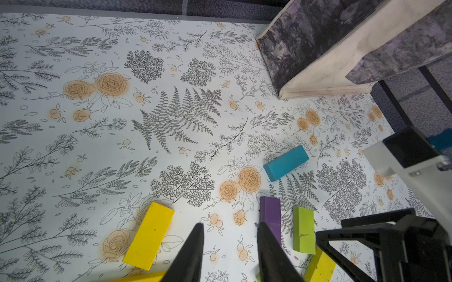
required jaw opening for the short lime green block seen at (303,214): 33 mm.
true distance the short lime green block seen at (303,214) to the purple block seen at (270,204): 61 mm.
